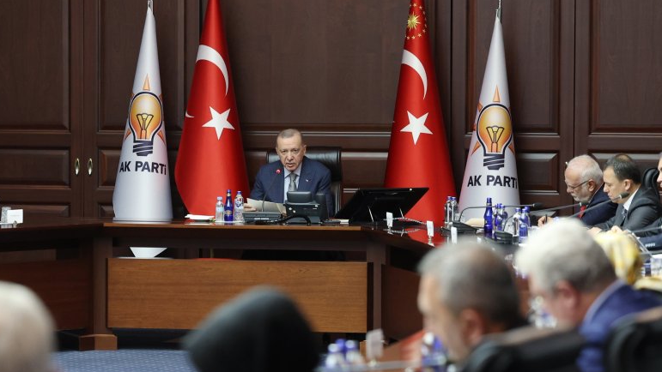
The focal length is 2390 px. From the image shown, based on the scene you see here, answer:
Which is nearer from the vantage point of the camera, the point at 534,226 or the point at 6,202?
the point at 534,226

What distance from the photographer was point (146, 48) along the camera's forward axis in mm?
16239

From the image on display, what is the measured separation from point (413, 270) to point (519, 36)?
3.93 m

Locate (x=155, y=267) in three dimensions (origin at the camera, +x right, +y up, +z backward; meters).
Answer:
(-1.01, -0.47, -13.80)

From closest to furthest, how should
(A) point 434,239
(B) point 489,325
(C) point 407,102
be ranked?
(B) point 489,325 → (A) point 434,239 → (C) point 407,102

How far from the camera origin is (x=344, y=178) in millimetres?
16786

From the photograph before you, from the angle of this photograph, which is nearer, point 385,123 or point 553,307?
point 553,307

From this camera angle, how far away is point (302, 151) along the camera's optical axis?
1465 centimetres

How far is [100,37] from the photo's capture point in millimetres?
17140

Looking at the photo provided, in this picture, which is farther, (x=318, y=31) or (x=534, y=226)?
(x=318, y=31)

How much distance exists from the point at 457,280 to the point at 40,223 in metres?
9.68

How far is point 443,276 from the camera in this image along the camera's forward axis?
14.2 ft

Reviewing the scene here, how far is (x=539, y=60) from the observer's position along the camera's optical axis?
53.5 ft

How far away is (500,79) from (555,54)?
0.72m

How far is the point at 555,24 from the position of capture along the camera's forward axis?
640 inches

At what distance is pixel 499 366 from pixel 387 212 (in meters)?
10.3

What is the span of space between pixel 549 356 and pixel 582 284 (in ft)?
4.58

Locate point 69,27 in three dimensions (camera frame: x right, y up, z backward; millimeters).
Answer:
(-1881, 1148, -17199)

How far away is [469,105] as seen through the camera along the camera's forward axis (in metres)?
16.5

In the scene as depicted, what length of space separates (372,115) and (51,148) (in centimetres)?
238

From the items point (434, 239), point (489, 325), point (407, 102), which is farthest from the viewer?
point (407, 102)

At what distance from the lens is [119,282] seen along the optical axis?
45.7 feet

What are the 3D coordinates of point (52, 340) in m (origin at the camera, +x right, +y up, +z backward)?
(-0.36, -0.20, -3.12)
